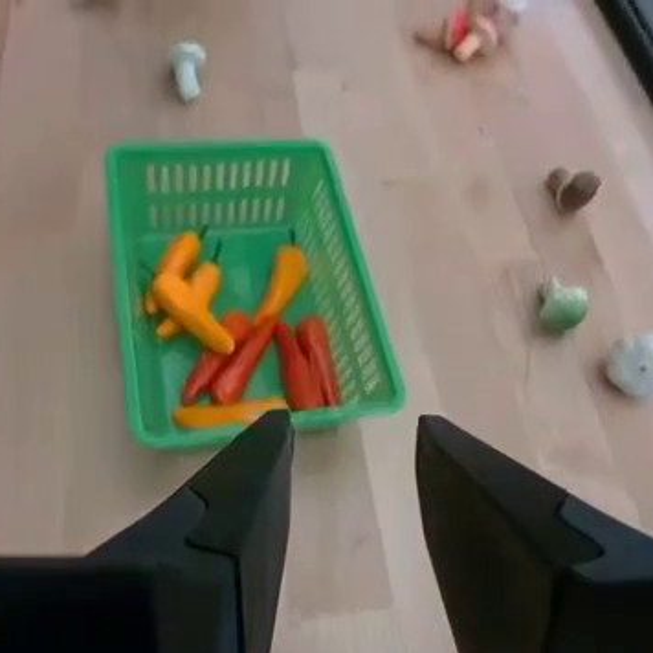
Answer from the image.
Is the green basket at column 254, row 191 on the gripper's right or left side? Should be left.
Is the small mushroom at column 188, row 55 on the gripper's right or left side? Should be left.
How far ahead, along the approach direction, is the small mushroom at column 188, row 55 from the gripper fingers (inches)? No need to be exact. Still 12 inches.
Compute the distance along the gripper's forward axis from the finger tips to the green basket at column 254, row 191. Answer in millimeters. I'd say 233 millimeters.
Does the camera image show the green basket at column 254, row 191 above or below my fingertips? The green basket at column 254, row 191 appears above the fingertips in the camera image.
